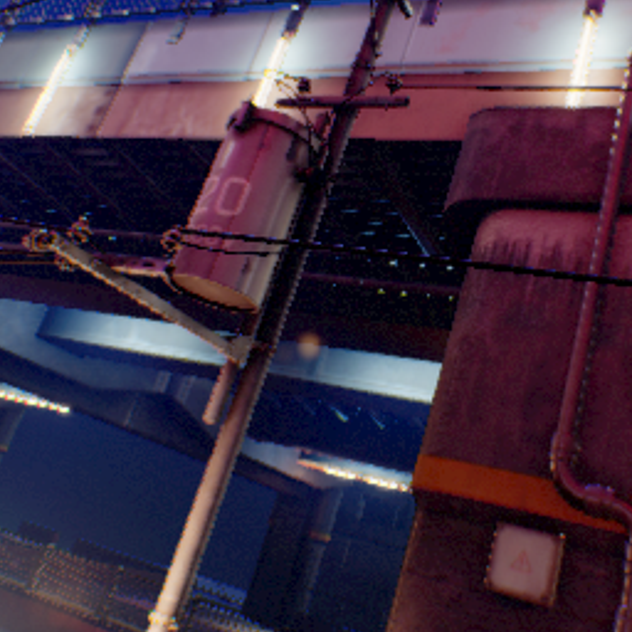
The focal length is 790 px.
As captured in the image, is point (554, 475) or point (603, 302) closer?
point (554, 475)

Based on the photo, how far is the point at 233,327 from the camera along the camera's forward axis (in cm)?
1769

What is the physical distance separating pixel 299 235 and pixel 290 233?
179mm

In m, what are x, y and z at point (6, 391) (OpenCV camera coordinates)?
(-18.41, 4.21, 51.68)

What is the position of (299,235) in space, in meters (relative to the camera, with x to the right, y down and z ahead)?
(-0.12, -0.80, 7.57)

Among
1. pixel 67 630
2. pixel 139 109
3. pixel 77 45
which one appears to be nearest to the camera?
pixel 139 109

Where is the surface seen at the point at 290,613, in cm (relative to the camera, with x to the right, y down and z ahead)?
(-98, 1473, 4209)

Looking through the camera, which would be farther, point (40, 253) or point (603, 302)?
point (603, 302)

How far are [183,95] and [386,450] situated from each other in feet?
68.0

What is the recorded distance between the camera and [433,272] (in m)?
13.7

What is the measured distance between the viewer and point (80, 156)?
52.1 ft

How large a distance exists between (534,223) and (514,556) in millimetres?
3434

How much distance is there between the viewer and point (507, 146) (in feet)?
28.9

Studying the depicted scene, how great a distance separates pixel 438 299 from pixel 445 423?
223 inches

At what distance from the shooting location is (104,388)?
95.3 feet

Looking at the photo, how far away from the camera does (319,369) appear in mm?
20739

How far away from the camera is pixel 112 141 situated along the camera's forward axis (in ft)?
45.9

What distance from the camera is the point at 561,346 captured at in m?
7.68

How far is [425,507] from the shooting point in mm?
7884

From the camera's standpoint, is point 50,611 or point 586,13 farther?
point 50,611

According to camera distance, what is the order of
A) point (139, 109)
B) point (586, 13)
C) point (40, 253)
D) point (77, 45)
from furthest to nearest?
1. point (77, 45)
2. point (139, 109)
3. point (586, 13)
4. point (40, 253)

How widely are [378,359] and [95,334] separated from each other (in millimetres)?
9746

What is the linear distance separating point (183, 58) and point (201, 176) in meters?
2.18
